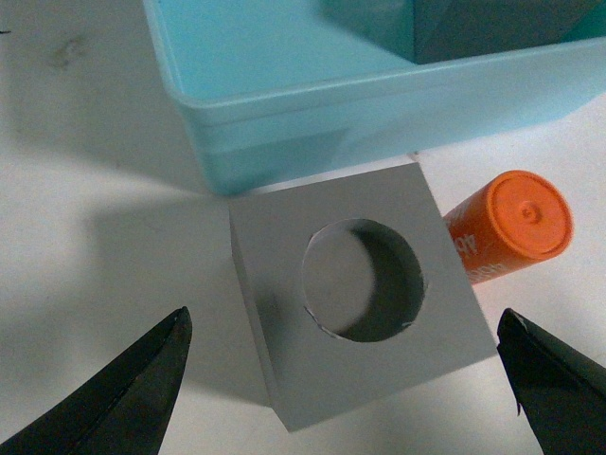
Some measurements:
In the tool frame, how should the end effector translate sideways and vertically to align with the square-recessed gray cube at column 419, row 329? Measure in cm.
To center the square-recessed gray cube at column 419, row 329 on the tool axis, the gripper moves 3.6cm to the right and 3.6cm down.
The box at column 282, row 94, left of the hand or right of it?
Easy: left.
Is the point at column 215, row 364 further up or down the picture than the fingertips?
In the picture, the point at column 215, row 364 appears further down.
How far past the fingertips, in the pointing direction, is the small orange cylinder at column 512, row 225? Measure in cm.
Approximately 7.6cm.
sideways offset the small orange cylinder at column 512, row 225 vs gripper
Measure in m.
For the small orange cylinder at column 512, row 225: 0.089m to the right.
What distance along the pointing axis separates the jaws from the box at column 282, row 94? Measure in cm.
7.8cm in the pointing direction.
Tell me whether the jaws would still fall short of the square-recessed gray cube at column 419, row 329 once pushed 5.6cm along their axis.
nope
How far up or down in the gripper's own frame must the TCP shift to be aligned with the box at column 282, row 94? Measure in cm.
The TCP, moving up or down in the gripper frame to center on the box at column 282, row 94, needs to go 4.2cm up.
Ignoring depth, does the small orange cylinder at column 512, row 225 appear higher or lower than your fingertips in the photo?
In the photo, the small orange cylinder at column 512, row 225 appears higher than the fingertips.
